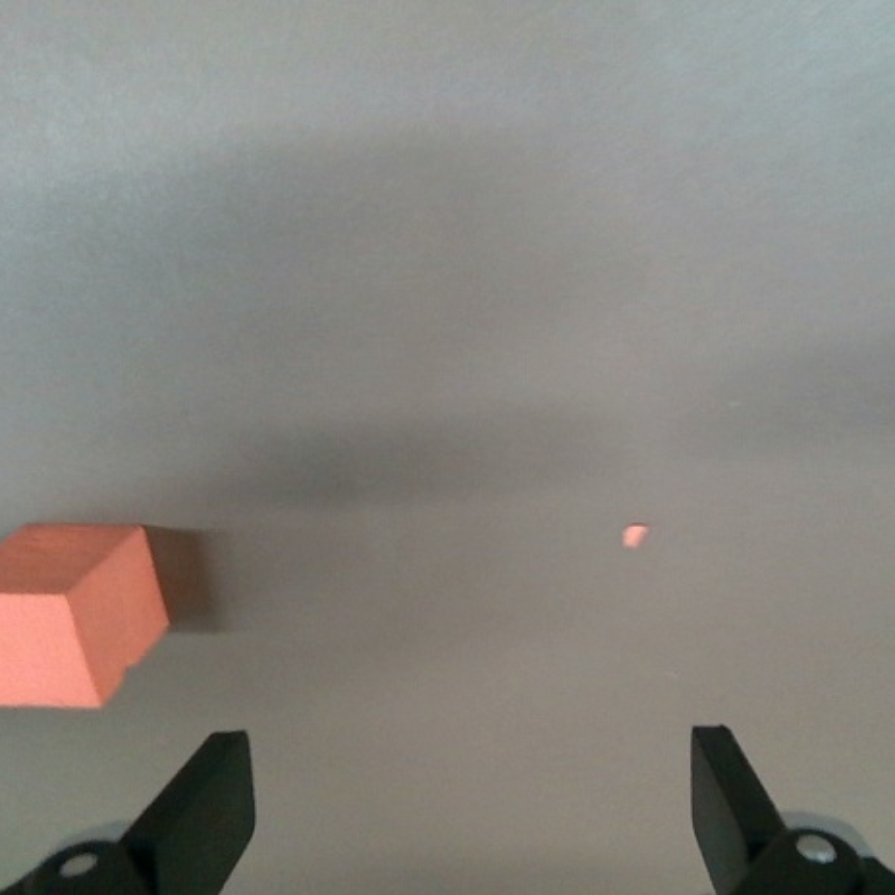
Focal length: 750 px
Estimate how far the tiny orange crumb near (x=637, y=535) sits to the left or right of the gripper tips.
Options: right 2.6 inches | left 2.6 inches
right 2.6 inches
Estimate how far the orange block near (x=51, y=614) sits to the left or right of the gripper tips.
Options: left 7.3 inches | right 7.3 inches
left 7.3 inches
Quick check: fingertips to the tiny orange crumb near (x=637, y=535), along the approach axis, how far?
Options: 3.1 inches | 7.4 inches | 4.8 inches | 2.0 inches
7.4 inches
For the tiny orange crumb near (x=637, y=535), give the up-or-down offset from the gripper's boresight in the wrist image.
up 0.2 inches
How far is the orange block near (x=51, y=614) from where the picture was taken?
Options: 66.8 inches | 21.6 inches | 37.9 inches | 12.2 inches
12.2 inches
